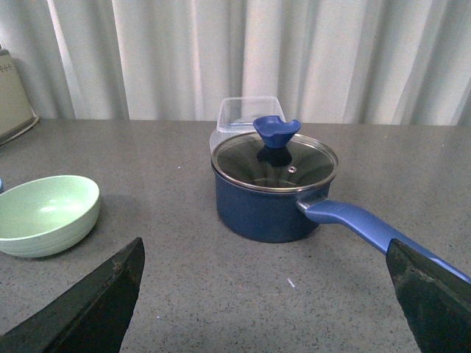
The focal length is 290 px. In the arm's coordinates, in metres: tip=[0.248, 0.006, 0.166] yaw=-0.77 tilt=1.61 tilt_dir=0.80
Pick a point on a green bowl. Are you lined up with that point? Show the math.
Green bowl: pixel (47, 214)
Spot straight below the gripper: below the image
Error right in the image ≈ -0.277 m
Error up in the image ≈ 0.258 m
Image right, in the arm's axes = (cos(yaw), sin(yaw)) = (cos(-0.77), sin(-0.77)) = (0.718, -0.696)
Image up, in the arm's axes = (-sin(yaw), cos(yaw)) = (0.696, 0.718)
Move = error right * image right + error up * image up = -0.277 * (0.718, -0.696) + 0.258 * (0.696, 0.718) = (-0.019, 0.378) m
Target = tip + move = (0.248, 0.006) + (-0.019, 0.378) = (0.229, 0.384) m
Length of the move = sqrt((-0.019)^2 + 0.378^2) = 0.378 m
Lined up (within 0.02 m)? 0.378 >= 0.02, so no
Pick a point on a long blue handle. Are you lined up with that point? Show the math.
Long blue handle: pixel (379, 238)
Spot straight below the gripper: below the image
Error right in the image ≈ 0.109 m
Error up in the image ≈ 0.114 m
Image right, in the arm's axes = (cos(yaw), sin(yaw)) = (cos(-0.77), sin(-0.77)) = (0.718, -0.696)
Image up, in the arm's axes = (-sin(yaw), cos(yaw)) = (0.696, 0.718)
Move = error right * image right + error up * image up = 0.109 * (0.718, -0.696) + 0.114 * (0.696, 0.718) = (0.158, 0.006) m
Target = tip + move = (0.248, 0.006) + (0.158, 0.006) = (0.406, 0.012) m
Length of the move = sqrt(0.158^2 + 0.006^2) = 0.158 m
Lined up (within 0.02 m)? 0.158 >= 0.02, so no
